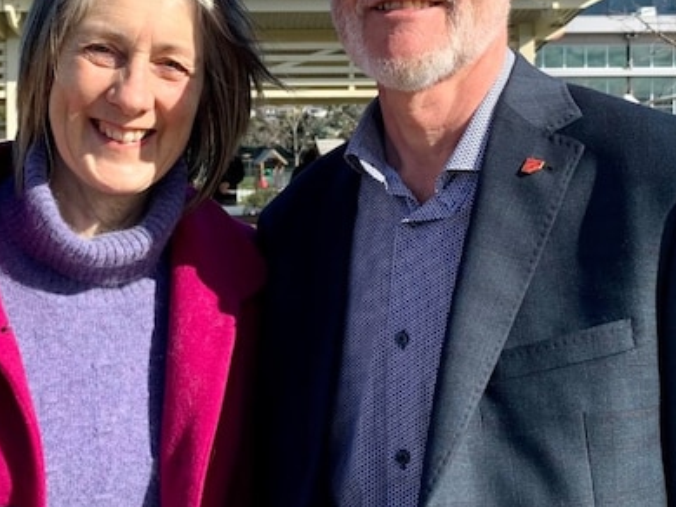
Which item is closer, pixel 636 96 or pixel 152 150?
pixel 152 150

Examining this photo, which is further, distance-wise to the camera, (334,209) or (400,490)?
(334,209)

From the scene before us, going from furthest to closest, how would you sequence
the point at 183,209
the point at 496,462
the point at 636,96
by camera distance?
the point at 636,96 > the point at 183,209 > the point at 496,462

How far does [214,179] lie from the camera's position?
2.10 m

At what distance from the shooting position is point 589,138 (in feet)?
5.85

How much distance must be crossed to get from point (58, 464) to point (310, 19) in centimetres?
1240

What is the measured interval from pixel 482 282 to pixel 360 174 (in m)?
0.50

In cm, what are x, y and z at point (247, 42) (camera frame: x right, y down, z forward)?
(-18, -41, 203)

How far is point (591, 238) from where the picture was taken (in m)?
1.68

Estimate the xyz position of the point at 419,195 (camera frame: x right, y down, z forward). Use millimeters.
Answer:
(147, -108, 1941)

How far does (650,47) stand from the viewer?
52756 millimetres

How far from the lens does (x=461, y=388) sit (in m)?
1.65

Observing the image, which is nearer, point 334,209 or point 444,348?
point 444,348

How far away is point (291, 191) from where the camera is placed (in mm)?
2240

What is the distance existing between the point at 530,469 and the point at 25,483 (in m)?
0.78

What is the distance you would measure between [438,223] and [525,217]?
0.18 m

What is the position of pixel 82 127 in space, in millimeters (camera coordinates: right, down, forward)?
(-457, -225, 1851)

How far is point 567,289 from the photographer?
167 cm

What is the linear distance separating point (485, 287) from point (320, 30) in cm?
1285

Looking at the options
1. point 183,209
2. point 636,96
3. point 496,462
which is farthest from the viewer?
point 636,96

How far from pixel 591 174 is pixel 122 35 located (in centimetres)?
83

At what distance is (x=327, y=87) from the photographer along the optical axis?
47.2 feet

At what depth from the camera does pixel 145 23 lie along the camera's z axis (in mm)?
1824
